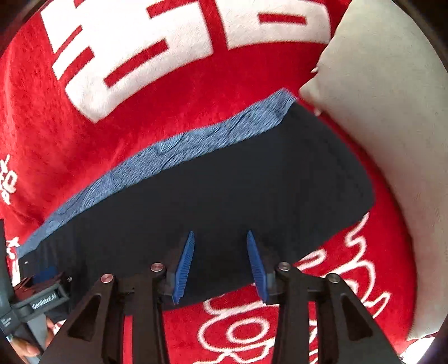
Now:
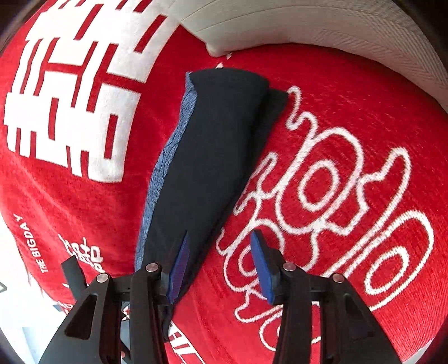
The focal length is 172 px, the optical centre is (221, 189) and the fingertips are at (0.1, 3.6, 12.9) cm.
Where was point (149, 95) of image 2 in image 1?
[216, 64]
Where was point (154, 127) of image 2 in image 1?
[184, 97]
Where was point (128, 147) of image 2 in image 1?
[139, 92]
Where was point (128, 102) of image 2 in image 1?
[192, 47]
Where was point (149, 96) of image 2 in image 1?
[215, 64]
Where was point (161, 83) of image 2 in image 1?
[239, 66]
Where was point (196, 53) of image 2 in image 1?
[289, 77]
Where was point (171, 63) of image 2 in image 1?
[265, 61]
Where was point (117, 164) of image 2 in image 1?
[110, 100]
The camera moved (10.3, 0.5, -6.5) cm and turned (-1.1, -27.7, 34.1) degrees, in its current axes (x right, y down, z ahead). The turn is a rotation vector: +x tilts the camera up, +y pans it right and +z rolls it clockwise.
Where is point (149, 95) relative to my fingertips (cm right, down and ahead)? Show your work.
In image 1: (216, 64)
Lens distortion: large, but it mostly cancels out here
Corrected for the turn = (216, 64) rotated by (1.1, 27.7, -34.1) degrees = (224, 60)
Disparity in x = 224 - 149 = 75 px
Pixels from centre = 224 - 221 = 3 px
Depth = (focal length · move right - pixels from centre · move ahead) / disparity = (172 · 10.3 - 3 · (-6.5)) / 75 = (1771.6 - (-19.5)) / 75 = 1791.1 / 75 = 23.9 cm
Right of the camera ≈ -12.0 cm
Down from the camera ≈ -15.7 cm
Offset = (right, down, depth) - fingertips = (-12.0, -15.7, 23.9) - (0.1, 3.6, 12.9) = (-12.1, -19.3, 11.0) cm
Would the fingertips close on that exact spot? no
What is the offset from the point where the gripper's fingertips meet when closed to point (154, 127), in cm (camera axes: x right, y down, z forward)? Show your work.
In image 1: (184, 97)
Lens distortion: large, but it mostly cancels out here
Corrected for the turn = (184, 97) rotated by (1.1, 27.7, -34.1) degrees = (219, 110)
Disparity in x = 219 - 154 = 65 px
Pixels from centre = 219 - 221 = -2 px
Depth = (focal length · move right - pixels from centre · move ahead) / disparity = (172 · 10.3 - (-2) · (-6.5)) / 65 = (1771.6 - 13) / 65 = 1758.6 / 65 = 27.1 cm
Right of the camera ≈ -11.6 cm
Down from the camera ≈ -10.9 cm
Offset = (right, down, depth) - fingertips = (-11.6, -10.9, 27.1) - (0.1, 3.6, 12.9) = (-11.7, -14.5, 14.2) cm
Would the fingertips close on that exact spot? no
